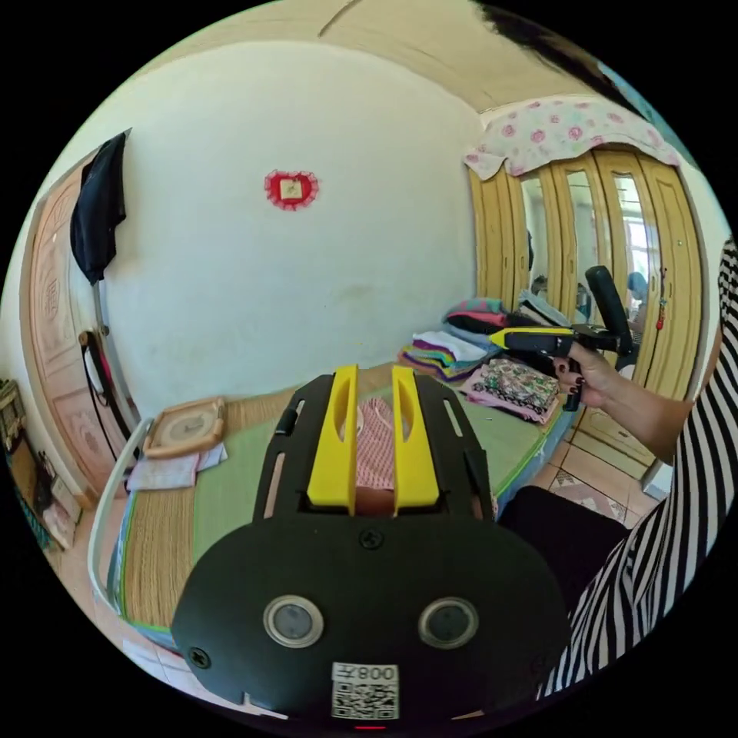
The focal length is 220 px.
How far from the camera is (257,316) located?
4.026ft

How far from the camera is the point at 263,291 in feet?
3.930

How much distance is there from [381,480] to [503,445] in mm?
575

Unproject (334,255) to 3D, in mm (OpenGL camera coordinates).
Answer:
(-262, 845, -1361)

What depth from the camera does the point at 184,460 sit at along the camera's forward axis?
0.762m

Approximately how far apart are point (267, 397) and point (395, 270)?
1385 mm

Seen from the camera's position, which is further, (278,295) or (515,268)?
(515,268)

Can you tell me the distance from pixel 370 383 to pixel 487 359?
0.957m

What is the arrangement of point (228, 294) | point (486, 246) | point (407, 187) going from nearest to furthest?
1. point (228, 294)
2. point (407, 187)
3. point (486, 246)

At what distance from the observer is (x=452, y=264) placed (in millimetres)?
1960

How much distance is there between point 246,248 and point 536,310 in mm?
2078

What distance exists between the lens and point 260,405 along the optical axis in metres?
1.298

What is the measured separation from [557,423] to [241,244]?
207.2 cm

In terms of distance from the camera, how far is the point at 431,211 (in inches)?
64.81

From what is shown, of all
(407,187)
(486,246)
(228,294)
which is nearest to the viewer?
(228,294)

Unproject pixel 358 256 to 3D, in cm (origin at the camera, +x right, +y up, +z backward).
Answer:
(-10.3, 88.9, -145.5)

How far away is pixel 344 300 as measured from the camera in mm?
1515

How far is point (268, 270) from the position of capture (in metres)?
1.170

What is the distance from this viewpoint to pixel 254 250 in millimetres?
1077

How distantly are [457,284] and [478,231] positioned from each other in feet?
2.320

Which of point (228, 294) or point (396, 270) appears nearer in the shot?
point (228, 294)

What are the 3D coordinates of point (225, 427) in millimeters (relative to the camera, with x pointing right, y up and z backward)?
(-841, -287, -1060)

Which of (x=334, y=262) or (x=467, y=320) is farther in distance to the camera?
(x=467, y=320)
